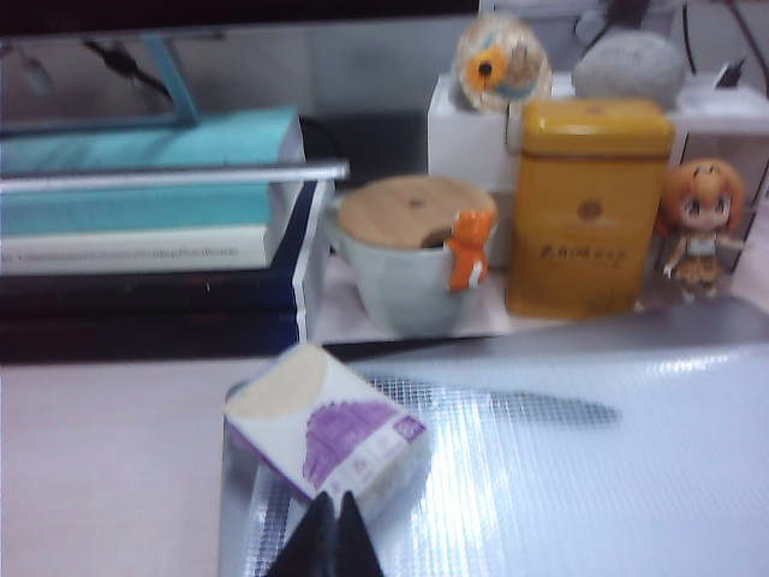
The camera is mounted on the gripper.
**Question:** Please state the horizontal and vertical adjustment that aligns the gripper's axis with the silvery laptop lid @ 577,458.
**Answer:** The sideways and vertical offset from the gripper's axis to the silvery laptop lid @ 577,458 is 88 mm to the right and 108 mm down.

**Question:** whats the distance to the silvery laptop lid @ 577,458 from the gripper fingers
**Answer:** About 175 mm from the silvery laptop lid @ 577,458.

